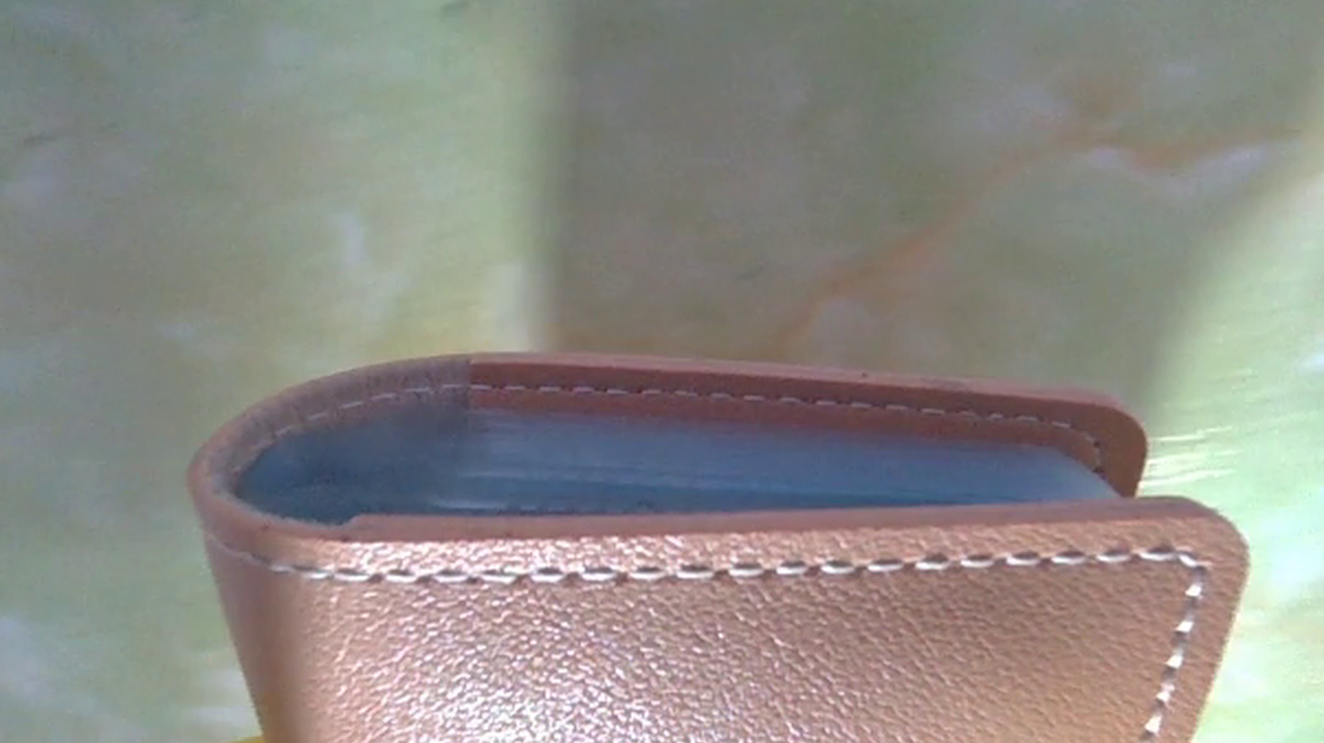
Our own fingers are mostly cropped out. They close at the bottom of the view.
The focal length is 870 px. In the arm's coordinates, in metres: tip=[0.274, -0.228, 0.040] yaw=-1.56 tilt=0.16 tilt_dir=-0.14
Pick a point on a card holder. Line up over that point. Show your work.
Card holder: pixel (663, 667)
Where the gripper would land: (713, 715)
Gap right in the picture ≈ -0.005 m
Gap up in the picture ≈ 0.027 m
Picture right, in the arm's axes = (cos(yaw), sin(yaw)) = (cos(-1.56), sin(-1.56)) = (0.011, -1.000)
Picture up, in the arm's axes = (-sin(yaw), cos(yaw)) = (1.000, 0.011)
Move = gap right × picture right + gap up × picture up = -0.005 × (0.011, -1.000) + 0.027 × (1.000, 0.011) = (0.027, 0.005) m
Target = tip + move = (0.274, -0.228) + (0.027, 0.005) = (0.301, -0.223) m
Distance to move = √(0.027² + 0.005²) = 0.027 m
Lined up already (within 0.02 m)? 0.027 ≥ 0.02, so no
